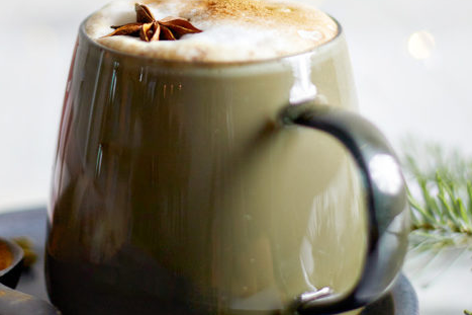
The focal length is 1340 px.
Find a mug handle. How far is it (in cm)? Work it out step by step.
Position in the image: (378, 208)
Edge pixels: (356, 114), (366, 303)
Size in the image = √((366 - 356)² + (303 - 114)²) = 189 px
Physical size ≈ 5.4 cm
Depth = focal length × physical size / size in the image = 1340 × 5.4 / 189 = 38.3 cm
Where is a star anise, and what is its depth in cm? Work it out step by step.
Position in the image: (154, 26)
Edge pixels: (112, 26), (200, 29)
Size in the image = √((200 - 112)² + (29 - 26)²) = 88 px
Physical size ≈ 2.8 cm
Depth = focal length × physical size / size in the image = 1340 × 2.8 / 88 = 42.6 cm
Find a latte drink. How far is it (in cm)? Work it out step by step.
Position in the image: (218, 27)
Edge pixels: (85, 25), (338, 29)
Size in the image = √((338 - 85)² + (29 - 25)²) = 253 px
Physical size ≈ 8.0 cm
Depth = focal length × physical size / size in the image = 1340 × 8.0 / 253 = 42.4 cm
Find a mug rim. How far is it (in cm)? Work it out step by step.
Position in the image: (213, 63)
Edge pixels: (78, 36), (335, 45)
Size in the image = √((335 - 78)² + (45 - 36)²) = 257 px
Physical size ≈ 8.1 cm
Depth = focal length × physical size / size in the image = 1340 × 8.1 / 257 = 42.2 cm
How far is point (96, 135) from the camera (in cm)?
41.4
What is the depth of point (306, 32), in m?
0.420
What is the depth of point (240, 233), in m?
0.398
